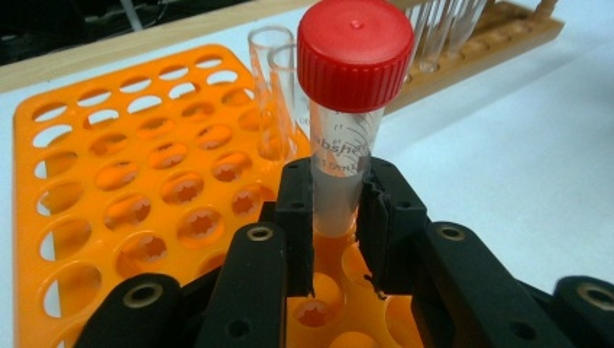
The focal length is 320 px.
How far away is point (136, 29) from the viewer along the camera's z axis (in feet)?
4.612

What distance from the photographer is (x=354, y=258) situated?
9.8cm

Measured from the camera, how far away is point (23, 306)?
10.1 cm

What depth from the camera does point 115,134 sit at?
156mm

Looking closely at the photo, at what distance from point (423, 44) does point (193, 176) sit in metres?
0.200

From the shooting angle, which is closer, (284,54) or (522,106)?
(284,54)

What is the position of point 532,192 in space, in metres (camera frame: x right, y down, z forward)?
(0.135, 0.010, 0.188)

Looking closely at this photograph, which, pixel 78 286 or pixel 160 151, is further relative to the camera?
pixel 160 151

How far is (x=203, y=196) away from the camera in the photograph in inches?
5.07

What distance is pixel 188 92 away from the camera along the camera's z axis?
181 mm

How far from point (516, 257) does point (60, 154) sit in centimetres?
23.1

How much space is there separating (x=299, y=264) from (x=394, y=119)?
178mm

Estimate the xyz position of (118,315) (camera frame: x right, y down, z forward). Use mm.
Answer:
(-32, 24, 53)

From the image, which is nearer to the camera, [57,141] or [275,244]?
[275,244]

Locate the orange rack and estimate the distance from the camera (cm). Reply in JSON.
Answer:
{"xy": [109, 180], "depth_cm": 13.7}

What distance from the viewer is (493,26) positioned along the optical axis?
29.4 cm

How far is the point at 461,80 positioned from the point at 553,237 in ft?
0.476

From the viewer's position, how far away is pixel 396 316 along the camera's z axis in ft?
0.328
